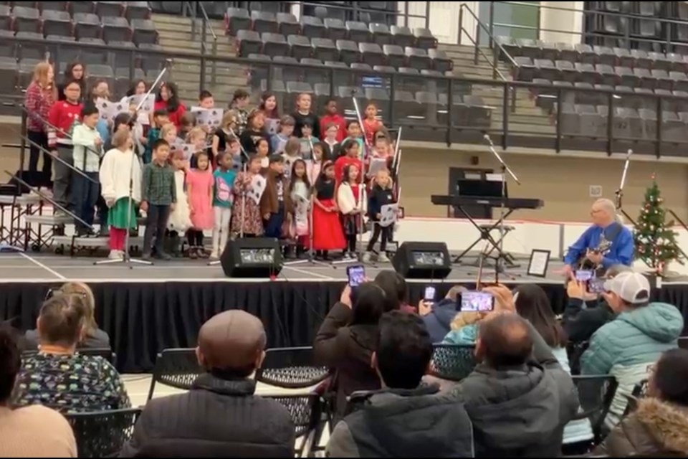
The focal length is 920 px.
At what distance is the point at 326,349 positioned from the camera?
11.9 ft

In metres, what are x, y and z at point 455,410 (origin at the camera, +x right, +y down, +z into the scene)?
(0.30, 0.49, 2.51)

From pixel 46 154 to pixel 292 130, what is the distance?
240cm

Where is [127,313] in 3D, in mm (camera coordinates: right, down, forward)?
(-1517, 591, 6441)

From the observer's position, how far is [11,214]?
993 cm

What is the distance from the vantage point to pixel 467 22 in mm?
17125

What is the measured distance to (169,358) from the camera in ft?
13.0

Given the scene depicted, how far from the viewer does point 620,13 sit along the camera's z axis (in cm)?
1838

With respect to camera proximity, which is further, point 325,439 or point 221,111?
point 221,111

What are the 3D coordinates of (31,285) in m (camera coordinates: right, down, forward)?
(-2.08, 0.37, 6.09)

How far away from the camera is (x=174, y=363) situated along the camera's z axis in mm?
4000

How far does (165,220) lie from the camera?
8203 mm

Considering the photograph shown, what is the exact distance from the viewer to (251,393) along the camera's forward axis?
2.46m

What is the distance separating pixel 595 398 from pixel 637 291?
540 millimetres

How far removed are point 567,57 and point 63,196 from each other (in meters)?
10.7

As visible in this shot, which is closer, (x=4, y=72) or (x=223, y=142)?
(x=223, y=142)

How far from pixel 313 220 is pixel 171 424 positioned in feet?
22.4

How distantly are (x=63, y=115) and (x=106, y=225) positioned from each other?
1.08m

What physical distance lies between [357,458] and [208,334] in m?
0.52

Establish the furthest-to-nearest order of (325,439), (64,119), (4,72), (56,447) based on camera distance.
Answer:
(4,72), (64,119), (325,439), (56,447)

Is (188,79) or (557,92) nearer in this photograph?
(188,79)

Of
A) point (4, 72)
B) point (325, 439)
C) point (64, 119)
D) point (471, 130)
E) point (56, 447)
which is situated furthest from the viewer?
point (471, 130)

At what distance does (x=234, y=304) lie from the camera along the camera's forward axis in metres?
6.82
